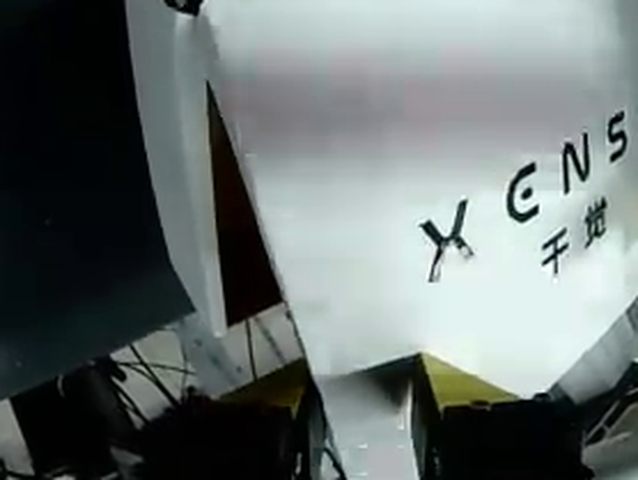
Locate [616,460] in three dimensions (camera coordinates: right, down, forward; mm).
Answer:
(382, 312, 513)

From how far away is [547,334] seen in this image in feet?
0.51

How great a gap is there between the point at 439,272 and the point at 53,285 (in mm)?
143

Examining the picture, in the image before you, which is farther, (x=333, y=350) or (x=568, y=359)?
(x=568, y=359)

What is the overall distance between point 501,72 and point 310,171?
0.178ft

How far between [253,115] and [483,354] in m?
0.10

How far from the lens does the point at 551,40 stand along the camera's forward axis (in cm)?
11.0

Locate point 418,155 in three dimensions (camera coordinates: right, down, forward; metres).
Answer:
(0.021, -0.017, 0.097)

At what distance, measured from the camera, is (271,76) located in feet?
0.25

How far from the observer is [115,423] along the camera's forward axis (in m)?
1.33

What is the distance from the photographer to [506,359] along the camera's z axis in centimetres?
14.5

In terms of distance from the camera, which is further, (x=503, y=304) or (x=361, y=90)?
(x=503, y=304)

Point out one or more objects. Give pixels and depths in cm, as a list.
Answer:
- lid [434, 134]: 9.8 cm

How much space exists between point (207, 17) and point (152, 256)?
138mm

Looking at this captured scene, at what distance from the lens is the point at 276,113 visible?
0.08 metres

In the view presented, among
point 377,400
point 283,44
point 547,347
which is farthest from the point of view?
point 547,347

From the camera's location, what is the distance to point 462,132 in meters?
0.10

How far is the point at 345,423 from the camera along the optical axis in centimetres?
11.6
